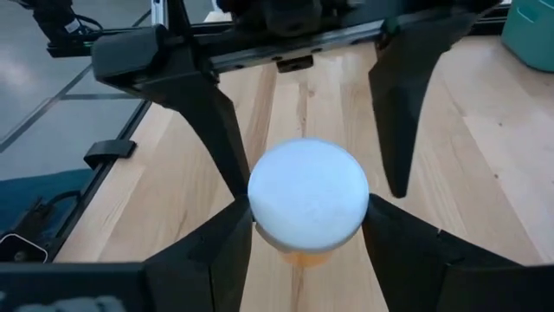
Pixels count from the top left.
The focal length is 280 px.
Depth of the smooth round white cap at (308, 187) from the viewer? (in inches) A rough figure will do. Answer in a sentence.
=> Looking through the camera, the smooth round white cap at (308, 187) is about 4 in away.
